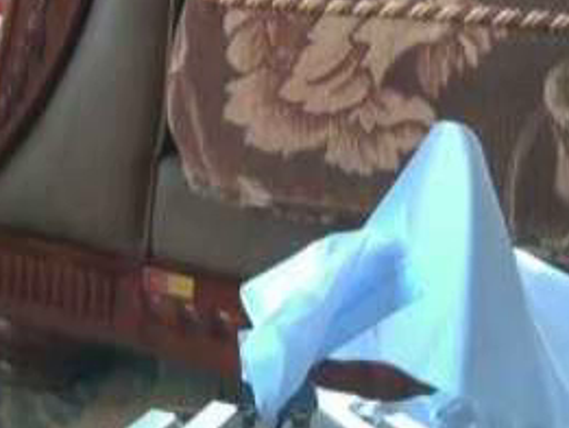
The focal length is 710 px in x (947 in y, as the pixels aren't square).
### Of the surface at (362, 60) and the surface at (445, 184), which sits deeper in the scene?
the surface at (362, 60)

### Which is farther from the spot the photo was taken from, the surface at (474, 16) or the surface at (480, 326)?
the surface at (474, 16)

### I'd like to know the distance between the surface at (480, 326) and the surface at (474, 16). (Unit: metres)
0.479 meters

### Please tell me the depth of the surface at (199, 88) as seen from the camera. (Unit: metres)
0.653 meters

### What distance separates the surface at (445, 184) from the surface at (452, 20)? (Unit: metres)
0.459 meters

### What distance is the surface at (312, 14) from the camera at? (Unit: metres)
0.630 meters

